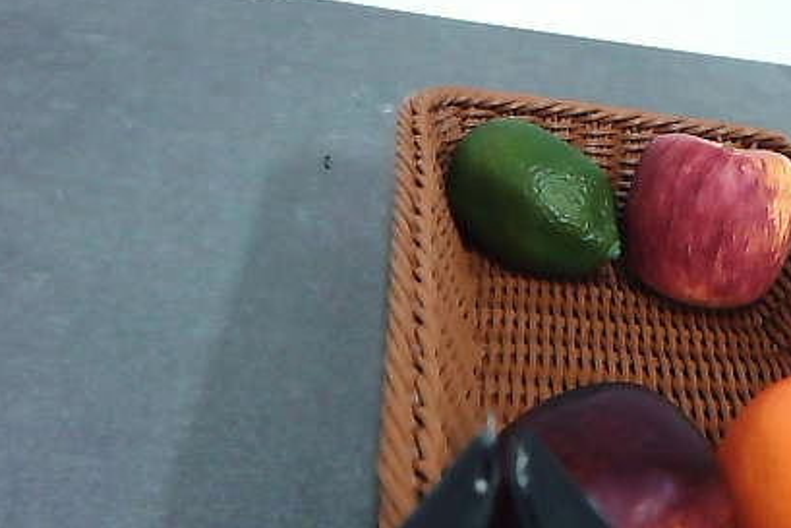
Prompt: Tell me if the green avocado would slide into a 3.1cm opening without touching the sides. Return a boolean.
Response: false

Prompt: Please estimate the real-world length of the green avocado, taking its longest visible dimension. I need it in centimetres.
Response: about 8.2cm

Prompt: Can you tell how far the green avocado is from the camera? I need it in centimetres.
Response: about 35.3cm

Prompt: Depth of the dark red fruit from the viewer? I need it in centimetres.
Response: about 20.6cm

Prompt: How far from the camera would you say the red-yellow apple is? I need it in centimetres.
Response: about 34.1cm

